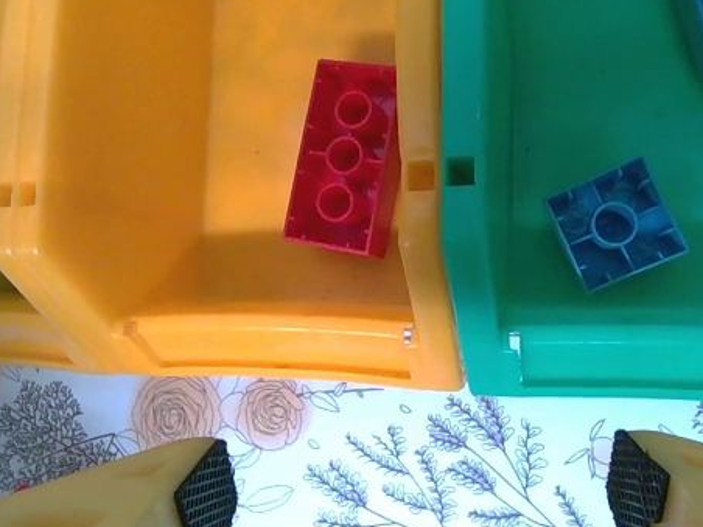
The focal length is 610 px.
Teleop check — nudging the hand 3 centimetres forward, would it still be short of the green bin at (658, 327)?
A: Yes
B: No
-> A: Yes
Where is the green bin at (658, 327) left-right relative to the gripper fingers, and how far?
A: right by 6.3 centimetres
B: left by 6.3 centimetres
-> A: right by 6.3 centimetres
